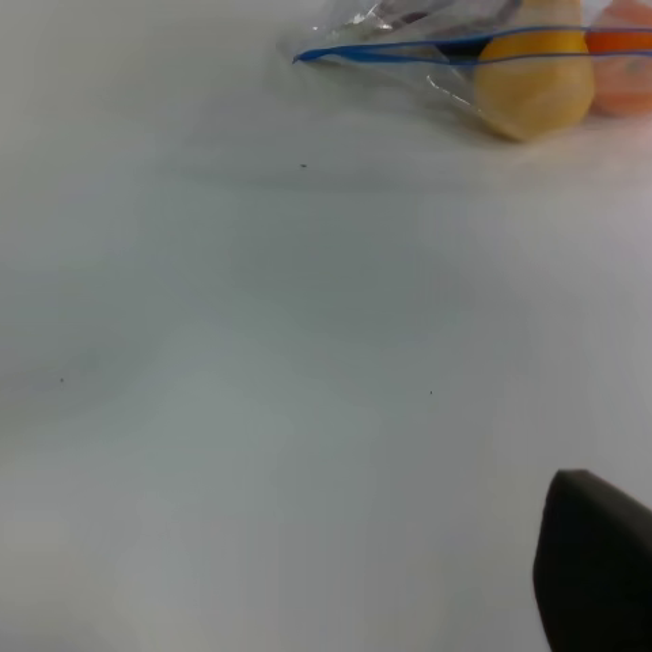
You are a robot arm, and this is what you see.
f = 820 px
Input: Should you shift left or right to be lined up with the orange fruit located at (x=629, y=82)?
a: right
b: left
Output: a
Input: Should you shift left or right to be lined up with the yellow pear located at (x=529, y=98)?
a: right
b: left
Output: a
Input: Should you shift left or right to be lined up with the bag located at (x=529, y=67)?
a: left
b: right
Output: b
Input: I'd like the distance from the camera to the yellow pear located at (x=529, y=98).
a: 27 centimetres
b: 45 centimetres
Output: b
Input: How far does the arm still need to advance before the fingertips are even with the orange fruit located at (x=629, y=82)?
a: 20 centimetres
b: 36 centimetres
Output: b
